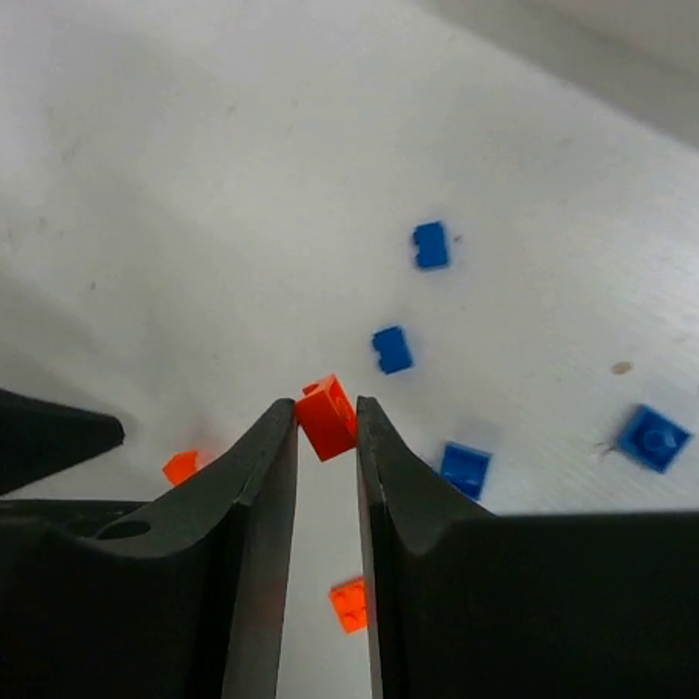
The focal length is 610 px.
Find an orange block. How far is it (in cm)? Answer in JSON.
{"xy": [347, 597], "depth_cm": 22.7}
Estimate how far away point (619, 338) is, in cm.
20.0
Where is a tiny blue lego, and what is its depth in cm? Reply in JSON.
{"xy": [651, 437], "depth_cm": 18.9}
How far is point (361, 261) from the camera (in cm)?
23.0
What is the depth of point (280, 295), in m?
0.24
